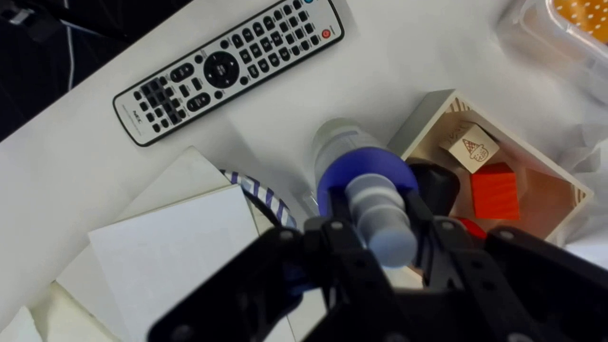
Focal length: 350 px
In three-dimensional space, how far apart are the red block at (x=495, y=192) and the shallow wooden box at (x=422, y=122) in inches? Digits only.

3.5

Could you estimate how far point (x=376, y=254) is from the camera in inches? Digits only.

5.3

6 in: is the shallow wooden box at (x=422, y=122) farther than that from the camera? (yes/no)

yes

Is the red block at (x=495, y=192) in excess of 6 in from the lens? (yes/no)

yes

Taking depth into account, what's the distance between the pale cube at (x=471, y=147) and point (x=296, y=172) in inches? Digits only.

6.0

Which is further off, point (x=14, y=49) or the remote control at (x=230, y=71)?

point (x=14, y=49)

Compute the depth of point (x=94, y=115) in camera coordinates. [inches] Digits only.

12.5

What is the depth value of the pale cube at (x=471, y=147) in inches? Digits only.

11.6

